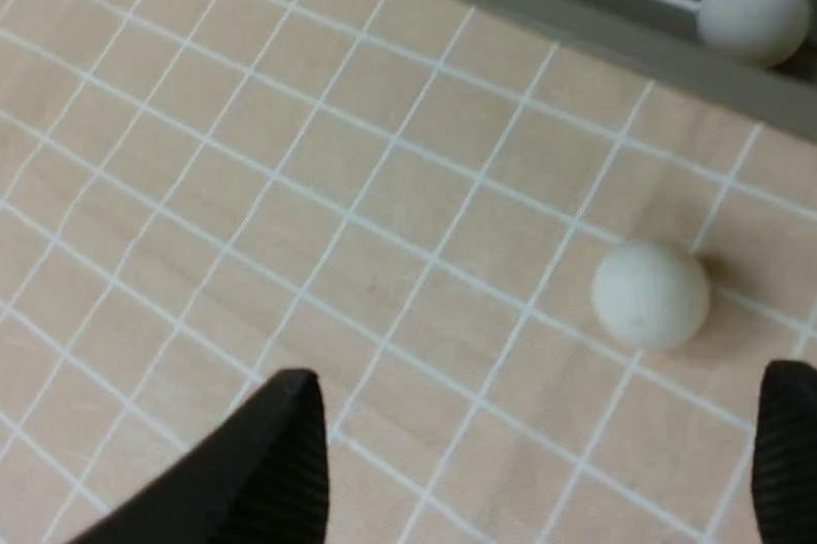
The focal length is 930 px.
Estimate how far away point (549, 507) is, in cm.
32.8
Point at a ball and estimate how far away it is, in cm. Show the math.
Position in the image: (652, 284)
Opposite edges: (593, 278), (706, 311)
Size in the image = √((706 − 593)² + (311 − 278)²) = 118 px
Physical size ≈ 3.9 cm
Distance from the camera = focal length × physical size / size in the image = 930 × 3.9 / 118 = 30.7 cm
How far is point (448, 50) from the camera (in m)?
0.419
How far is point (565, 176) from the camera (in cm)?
37.6
